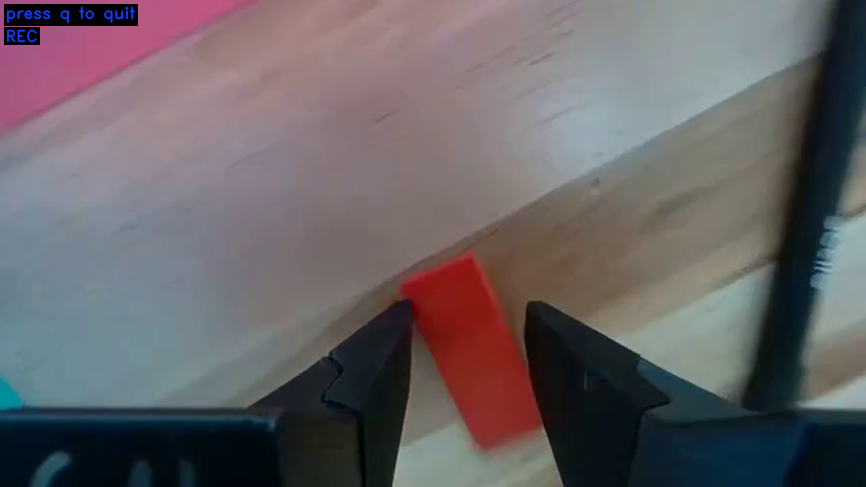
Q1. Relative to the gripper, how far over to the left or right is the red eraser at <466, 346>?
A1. Left by 0.1 inches

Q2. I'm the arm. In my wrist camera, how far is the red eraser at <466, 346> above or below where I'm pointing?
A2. Down by 0.3 inches

